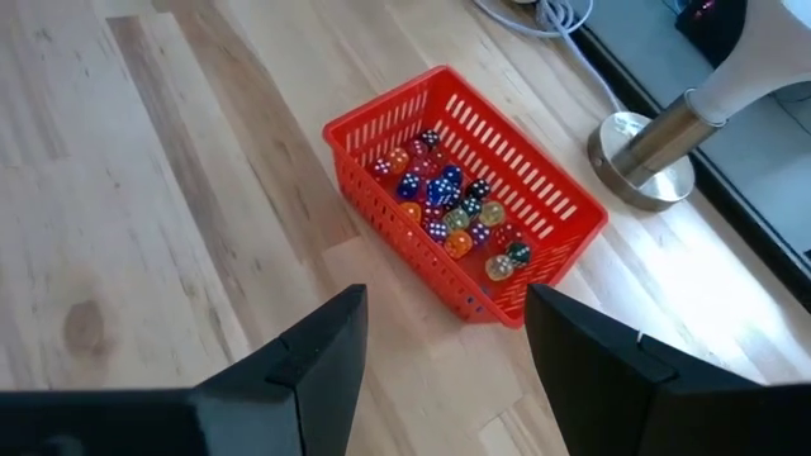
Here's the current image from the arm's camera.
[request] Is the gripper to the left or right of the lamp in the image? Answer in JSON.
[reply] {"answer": "left"}
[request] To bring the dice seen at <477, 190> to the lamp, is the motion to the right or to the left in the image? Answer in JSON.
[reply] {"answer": "right"}
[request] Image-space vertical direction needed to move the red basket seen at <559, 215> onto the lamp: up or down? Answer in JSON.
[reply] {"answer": "up"}
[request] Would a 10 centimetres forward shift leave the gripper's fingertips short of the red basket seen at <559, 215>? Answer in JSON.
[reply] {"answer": true}
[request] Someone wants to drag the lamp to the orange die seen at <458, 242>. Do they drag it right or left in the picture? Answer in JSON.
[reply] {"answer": "left"}
